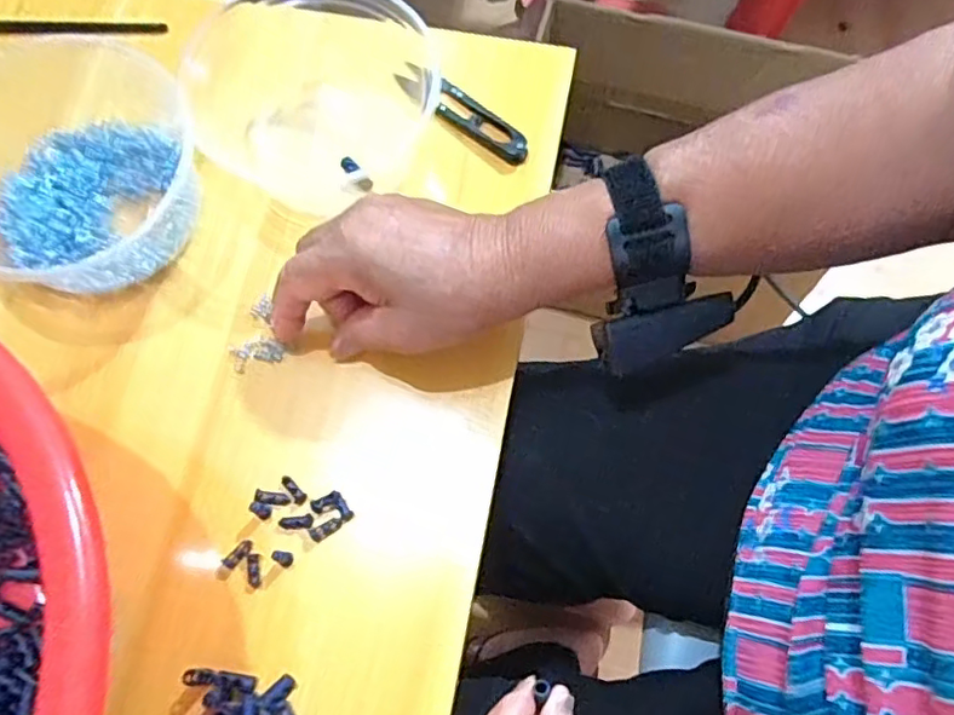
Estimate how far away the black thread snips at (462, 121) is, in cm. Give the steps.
Endpoints: (400, 74), (523, 163)
Physical span ≈ 9.4 cm
Span in pixels = √((523 − 400)² + (163 − 74)²) = 152 px
Focal length ≈ 690 px
Depth = focal length × physical span ÷ span in pixels = 690 × 9.4 ÷ 152 = 42.7 cm
